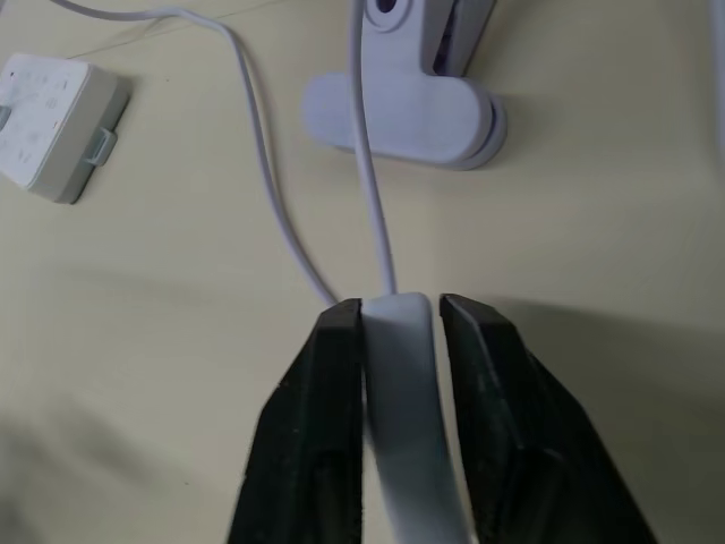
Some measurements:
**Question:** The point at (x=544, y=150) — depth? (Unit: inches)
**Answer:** Roughly 5.0 inches.

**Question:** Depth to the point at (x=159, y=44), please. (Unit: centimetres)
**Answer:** Roughly 29.1 centimetres.

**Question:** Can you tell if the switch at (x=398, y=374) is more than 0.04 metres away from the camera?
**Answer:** Yes.

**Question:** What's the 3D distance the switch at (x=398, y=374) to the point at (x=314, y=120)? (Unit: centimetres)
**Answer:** Roughly 10.9 centimetres.

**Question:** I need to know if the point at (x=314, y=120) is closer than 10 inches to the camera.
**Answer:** Yes.

